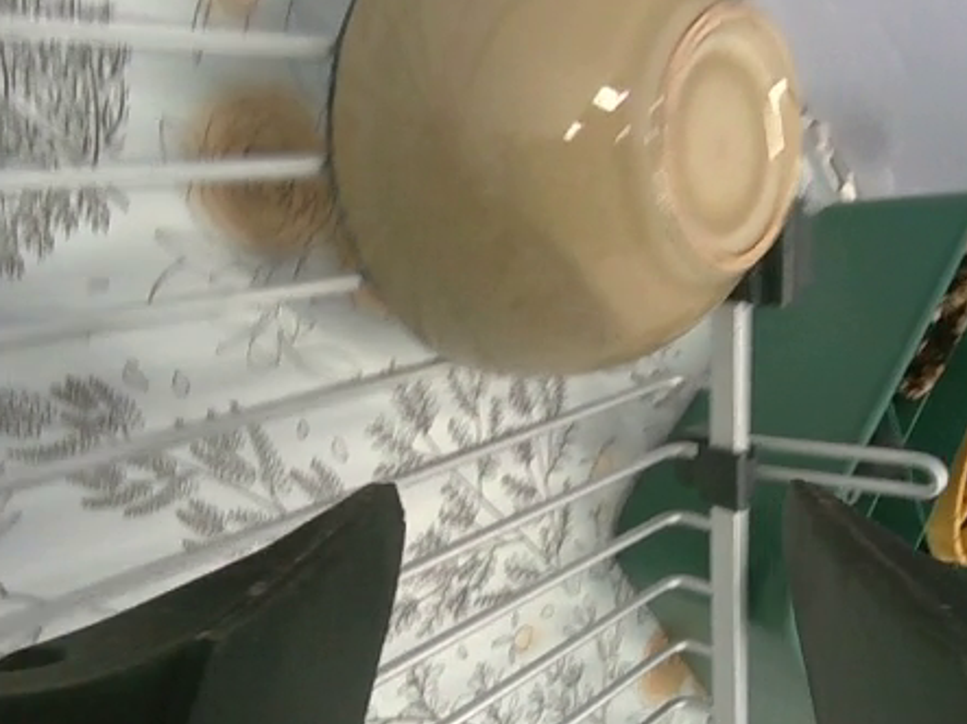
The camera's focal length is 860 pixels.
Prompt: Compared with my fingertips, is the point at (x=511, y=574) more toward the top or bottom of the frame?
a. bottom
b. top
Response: a

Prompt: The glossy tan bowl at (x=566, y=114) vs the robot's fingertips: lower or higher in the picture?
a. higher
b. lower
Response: a

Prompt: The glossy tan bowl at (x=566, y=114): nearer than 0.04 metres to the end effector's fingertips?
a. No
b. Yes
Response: a

